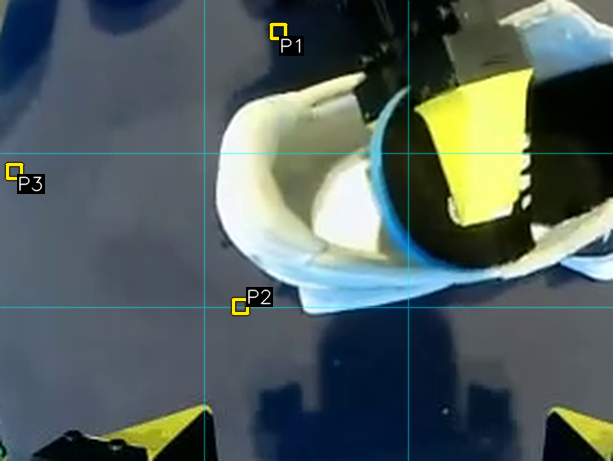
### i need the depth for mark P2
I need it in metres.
0.238 m.

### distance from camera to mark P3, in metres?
0.285 m.

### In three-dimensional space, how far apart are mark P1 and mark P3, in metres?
0.211 m.

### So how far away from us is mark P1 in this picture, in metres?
0.261 m.

